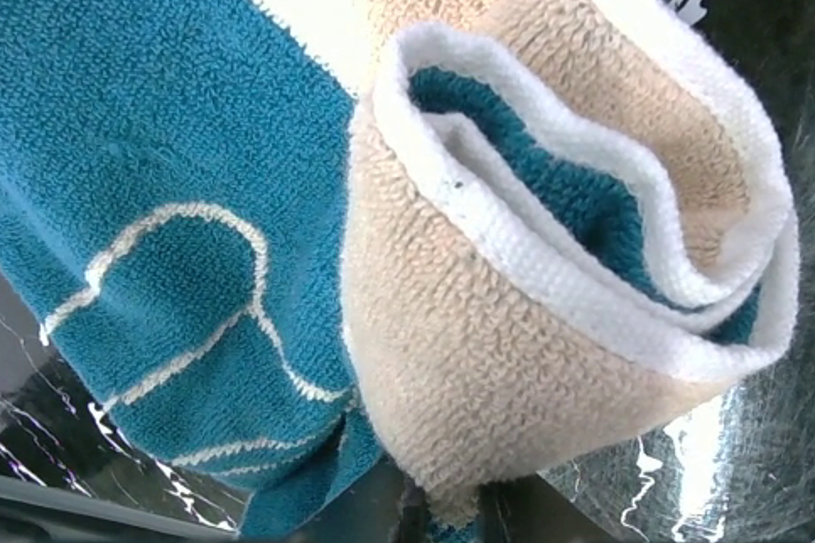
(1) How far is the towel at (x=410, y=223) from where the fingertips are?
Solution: Around 72 millimeters
